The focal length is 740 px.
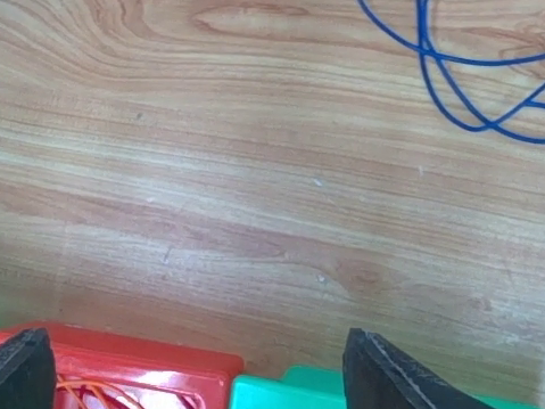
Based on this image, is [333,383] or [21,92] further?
[21,92]

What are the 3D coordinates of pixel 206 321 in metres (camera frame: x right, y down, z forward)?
(-0.030, 0.052, 0.319)

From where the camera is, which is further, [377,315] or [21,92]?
[21,92]

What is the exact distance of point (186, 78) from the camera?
32.3 cm

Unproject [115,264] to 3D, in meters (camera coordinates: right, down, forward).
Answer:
(-0.072, 0.027, 0.326)

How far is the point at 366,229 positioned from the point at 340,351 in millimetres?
52

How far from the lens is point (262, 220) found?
316mm

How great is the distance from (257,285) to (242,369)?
0.120 ft

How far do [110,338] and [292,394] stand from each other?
111 mm

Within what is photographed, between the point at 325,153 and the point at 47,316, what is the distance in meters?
0.15

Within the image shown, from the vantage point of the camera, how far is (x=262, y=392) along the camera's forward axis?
232mm

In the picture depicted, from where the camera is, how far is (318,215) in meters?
0.31

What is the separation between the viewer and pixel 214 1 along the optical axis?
0.32 metres

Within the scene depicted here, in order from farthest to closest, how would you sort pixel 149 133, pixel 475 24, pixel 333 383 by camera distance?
pixel 149 133 → pixel 475 24 → pixel 333 383

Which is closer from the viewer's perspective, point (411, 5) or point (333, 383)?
point (333, 383)

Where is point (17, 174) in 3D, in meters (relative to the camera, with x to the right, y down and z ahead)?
(-0.119, -0.014, 0.335)

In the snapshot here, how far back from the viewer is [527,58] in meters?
0.30

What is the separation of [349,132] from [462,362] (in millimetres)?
104

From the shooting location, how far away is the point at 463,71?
12.01 inches

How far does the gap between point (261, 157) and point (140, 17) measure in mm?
83

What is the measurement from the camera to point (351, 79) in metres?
0.31

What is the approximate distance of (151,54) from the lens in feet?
1.07

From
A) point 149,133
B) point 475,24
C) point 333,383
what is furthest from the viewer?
point 149,133
